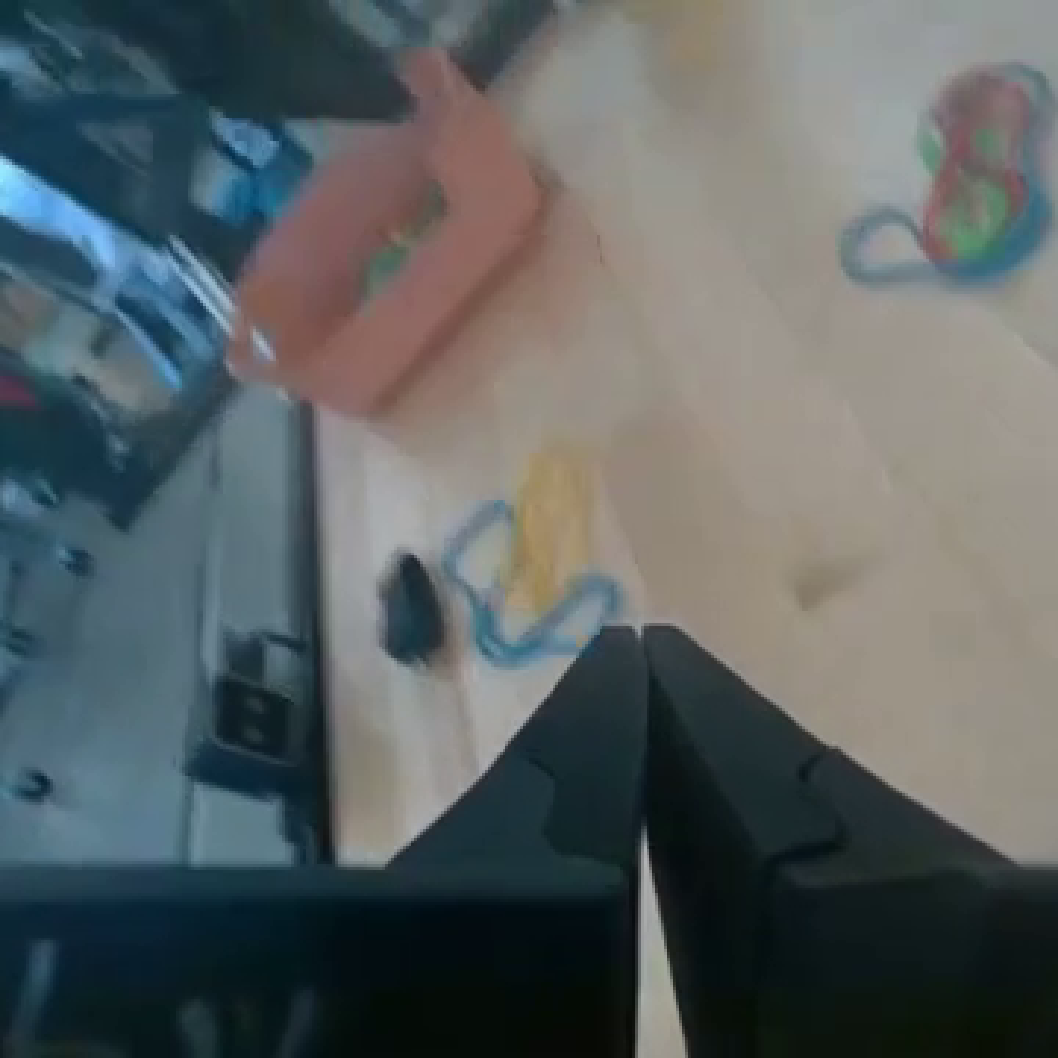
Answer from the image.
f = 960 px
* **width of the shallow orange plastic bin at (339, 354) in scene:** 19 centimeters.
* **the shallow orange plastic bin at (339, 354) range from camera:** 53 centimeters.
